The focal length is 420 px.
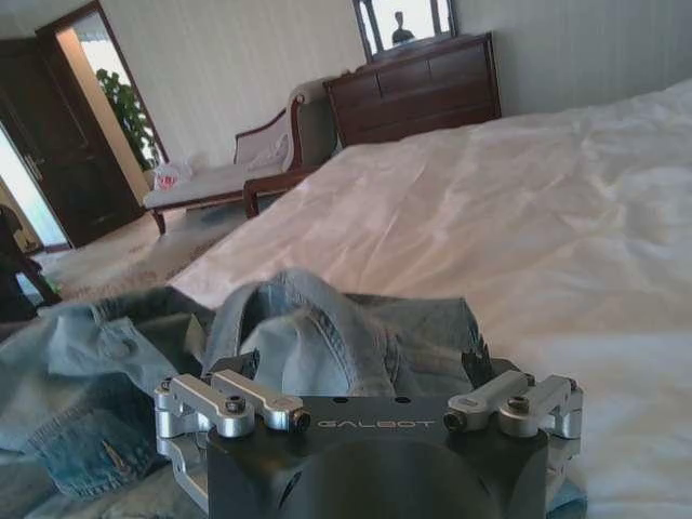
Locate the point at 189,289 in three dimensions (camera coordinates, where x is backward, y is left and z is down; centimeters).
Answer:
(-79.6, 28.6, 5.1)

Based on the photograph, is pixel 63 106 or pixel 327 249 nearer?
pixel 327 249

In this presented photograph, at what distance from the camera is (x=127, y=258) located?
3511 mm

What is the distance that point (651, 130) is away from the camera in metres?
0.968

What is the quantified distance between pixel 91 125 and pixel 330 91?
2981 millimetres

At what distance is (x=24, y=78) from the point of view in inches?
157.83

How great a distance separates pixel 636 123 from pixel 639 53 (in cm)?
231.7

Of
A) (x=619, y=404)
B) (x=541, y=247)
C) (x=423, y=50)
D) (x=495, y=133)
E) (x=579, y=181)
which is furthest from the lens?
(x=423, y=50)

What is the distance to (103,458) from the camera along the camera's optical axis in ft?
1.165

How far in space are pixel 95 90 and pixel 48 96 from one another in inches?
21.93

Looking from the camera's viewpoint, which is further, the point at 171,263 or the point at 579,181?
the point at 171,263

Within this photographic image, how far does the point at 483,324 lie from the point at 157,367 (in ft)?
1.172

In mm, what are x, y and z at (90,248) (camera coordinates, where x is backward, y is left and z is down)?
(-4241, 2535, -141)

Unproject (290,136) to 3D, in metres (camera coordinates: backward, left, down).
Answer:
(-3.057, 0.368, -0.908)

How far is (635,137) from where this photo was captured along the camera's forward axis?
0.945 m

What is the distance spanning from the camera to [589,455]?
1.043 feet

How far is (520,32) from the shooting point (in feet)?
9.531

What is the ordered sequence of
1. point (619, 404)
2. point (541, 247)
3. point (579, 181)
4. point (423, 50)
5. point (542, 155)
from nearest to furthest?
point (619, 404) → point (541, 247) → point (579, 181) → point (542, 155) → point (423, 50)

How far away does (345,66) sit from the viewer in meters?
3.389

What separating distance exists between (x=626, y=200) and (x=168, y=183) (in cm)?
373.9

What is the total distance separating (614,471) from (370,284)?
1.331 ft

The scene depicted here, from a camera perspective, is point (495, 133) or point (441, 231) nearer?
point (441, 231)

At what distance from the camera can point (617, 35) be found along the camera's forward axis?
2.739 metres
